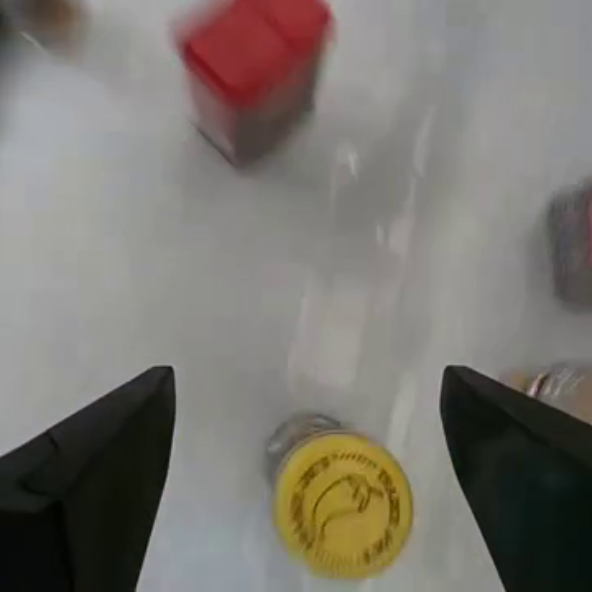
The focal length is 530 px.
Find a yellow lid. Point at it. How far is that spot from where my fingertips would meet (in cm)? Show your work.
Where the fingertips would meet: at (314, 393), depth: about 11.0 cm
Yellow lid: at (344, 490), depth: about 18.1 cm
Forward = object depth - fingertip depth = 18.1 - 11.0 = 7.1 cm
Right of the fingertips: about 1.7 cm
Down from the fingertips: about 4.6 cm
Distance = sqrt(forward^2 + right^2 + down^2) = sqrt(7.1^2 + 1.7^2 + 4.6^2) = 8.6 cm
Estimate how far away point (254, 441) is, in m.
0.295
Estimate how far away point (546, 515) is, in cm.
7.3
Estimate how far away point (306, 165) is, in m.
0.315
